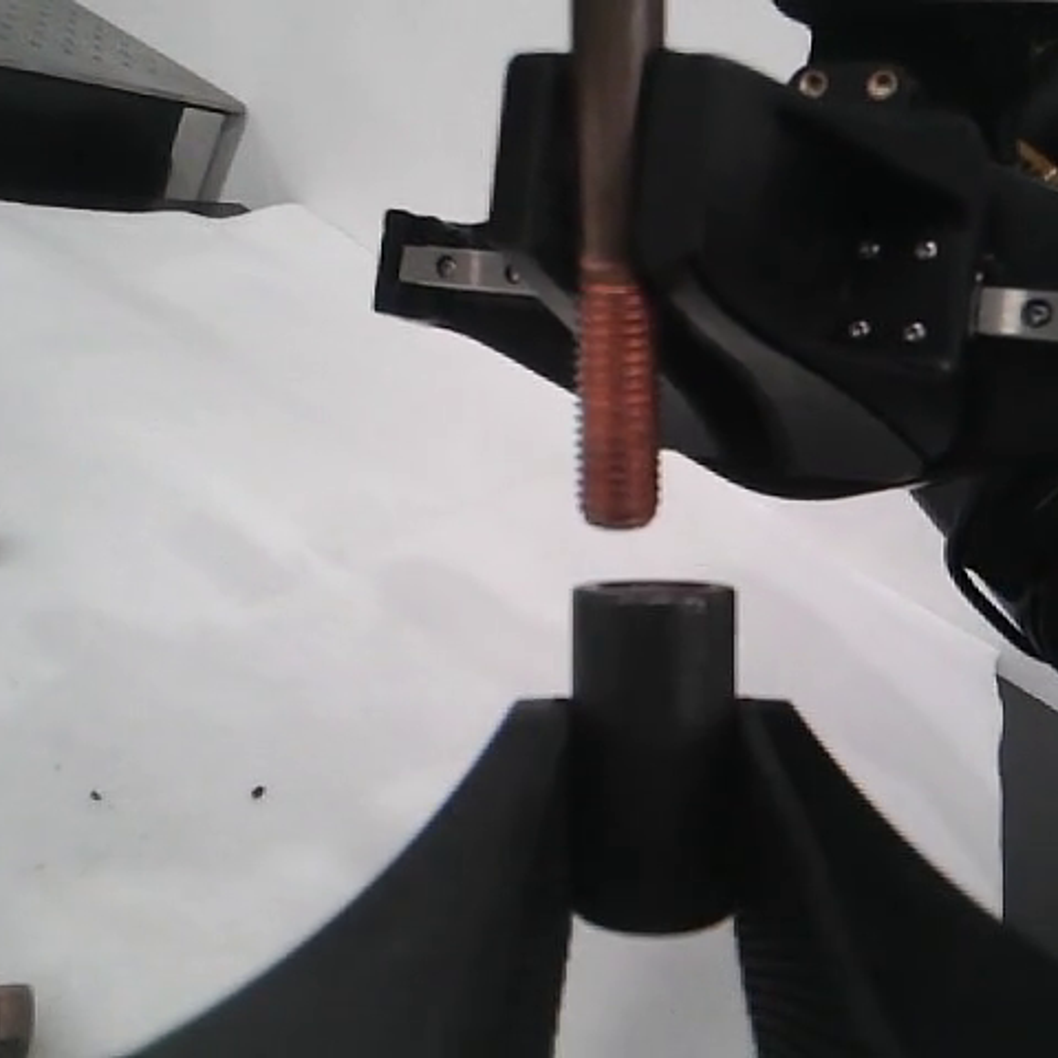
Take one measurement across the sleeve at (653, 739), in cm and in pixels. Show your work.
Actual size ≈ 3.4 cm
Endpoints: (653, 583), (653, 933)
Size in the image = 933 − 583 = 350 px
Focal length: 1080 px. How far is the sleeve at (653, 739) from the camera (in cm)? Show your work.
Depth = focal length × actual size / size in the image = 1080 × 3.4 / 350 = 10.5 cm
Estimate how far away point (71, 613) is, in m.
0.333
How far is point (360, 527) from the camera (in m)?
0.459
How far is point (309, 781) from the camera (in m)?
0.318
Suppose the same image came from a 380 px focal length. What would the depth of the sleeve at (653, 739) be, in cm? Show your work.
Depth = focal length × actual size / size in the image = 380 × 3.4 / 350 = 3.7 cm
